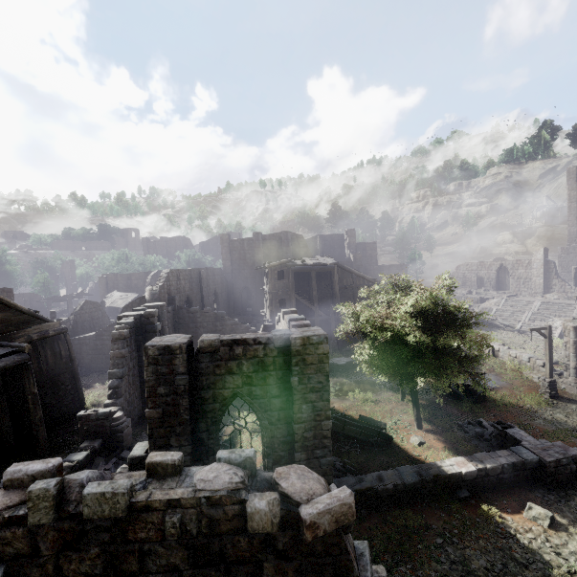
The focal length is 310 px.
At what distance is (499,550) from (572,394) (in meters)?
16.6

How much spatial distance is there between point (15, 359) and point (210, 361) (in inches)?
425

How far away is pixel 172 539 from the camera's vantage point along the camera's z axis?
12.9 feet

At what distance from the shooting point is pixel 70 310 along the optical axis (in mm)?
46349

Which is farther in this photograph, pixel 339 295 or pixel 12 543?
pixel 339 295

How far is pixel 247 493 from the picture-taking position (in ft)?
13.4

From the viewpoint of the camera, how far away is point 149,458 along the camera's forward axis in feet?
14.3

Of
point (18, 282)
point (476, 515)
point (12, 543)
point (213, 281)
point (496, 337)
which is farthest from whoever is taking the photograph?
point (18, 282)

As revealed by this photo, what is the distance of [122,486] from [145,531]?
669 mm

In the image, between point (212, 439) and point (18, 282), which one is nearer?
point (212, 439)

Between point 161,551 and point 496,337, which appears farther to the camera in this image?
point 496,337

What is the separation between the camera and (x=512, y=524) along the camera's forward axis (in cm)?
1051

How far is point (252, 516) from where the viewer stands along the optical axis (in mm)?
3900

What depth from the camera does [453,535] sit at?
10.1 metres

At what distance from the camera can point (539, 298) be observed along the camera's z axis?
38.2 m

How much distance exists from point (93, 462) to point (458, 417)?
18.9 metres

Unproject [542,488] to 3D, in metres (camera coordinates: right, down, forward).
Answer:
(10.10, 7.96, 12.16)

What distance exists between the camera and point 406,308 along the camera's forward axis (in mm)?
14745

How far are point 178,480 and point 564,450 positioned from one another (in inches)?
631

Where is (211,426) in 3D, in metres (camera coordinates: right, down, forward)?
(-2.58, 4.65, 10.49)

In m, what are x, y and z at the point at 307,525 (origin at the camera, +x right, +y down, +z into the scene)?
(0.24, 2.96, 3.88)

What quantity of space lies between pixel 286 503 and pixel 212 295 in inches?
1461

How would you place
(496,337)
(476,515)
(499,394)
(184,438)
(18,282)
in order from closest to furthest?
(184,438) → (476,515) → (499,394) → (496,337) → (18,282)
